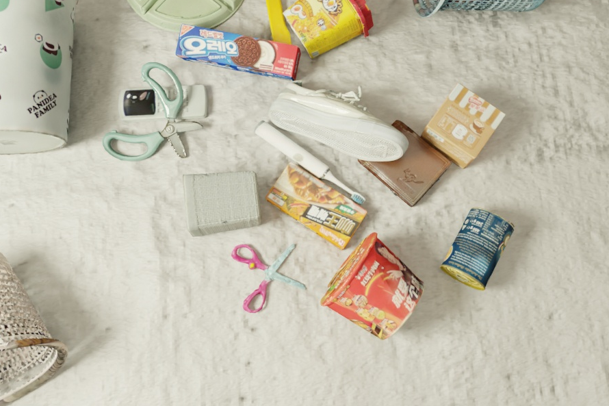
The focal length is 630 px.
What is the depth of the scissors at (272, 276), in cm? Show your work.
Opposite edges: (242, 244), (257, 312)
True size parallel to the image plane ≈ 11.3 cm
Size in the image = √((257 − 242)² + (312 − 244)²) = 70 px
Distance from the camera = focal length × true size / size in the image = 630 × 11.3 / 70 = 101.7 cm
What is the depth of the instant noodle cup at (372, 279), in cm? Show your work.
Opposite edges: (374, 232), (325, 306)
True size parallel to the image plane ≈ 13.4 cm
Size in the image = √((374 − 325)² + (306 − 232)²) = 89 px
Distance from the camera = focal length × true size / size in the image = 630 × 13.4 / 89 = 94.9 cm
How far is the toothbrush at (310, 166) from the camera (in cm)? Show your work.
Opposite edges: (257, 126), (363, 202)
True size parallel to the image plane ≈ 21.8 cm
Size in the image = √((363 − 257)² + (202 − 126)²) = 130 px
Distance from the camera = focal length × true size / size in the image = 630 × 21.8 / 130 = 105.6 cm
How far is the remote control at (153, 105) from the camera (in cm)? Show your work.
Opposite edges: (118, 104), (207, 102)
True size parallel to the image plane ≈ 15.4 cm
Size in the image = √((207 − 118)² + (104 − 102)²) = 89 px
Distance from the camera = focal length × true size / size in the image = 630 × 15.4 / 89 = 109.0 cm
